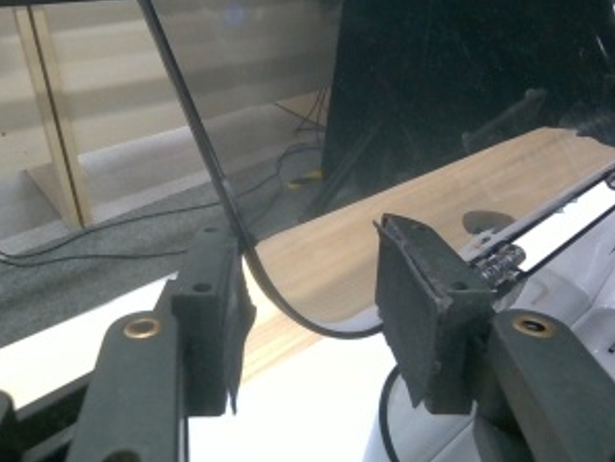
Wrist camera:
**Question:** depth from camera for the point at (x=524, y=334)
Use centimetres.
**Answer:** 6.6

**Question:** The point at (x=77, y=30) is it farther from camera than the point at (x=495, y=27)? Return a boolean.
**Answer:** true

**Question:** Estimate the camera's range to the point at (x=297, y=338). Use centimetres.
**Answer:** 22.2

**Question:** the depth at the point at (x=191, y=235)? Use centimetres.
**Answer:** 137.7

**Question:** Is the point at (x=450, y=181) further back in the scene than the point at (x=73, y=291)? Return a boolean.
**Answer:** false

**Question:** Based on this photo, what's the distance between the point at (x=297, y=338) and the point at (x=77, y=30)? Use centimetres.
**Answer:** 114.0

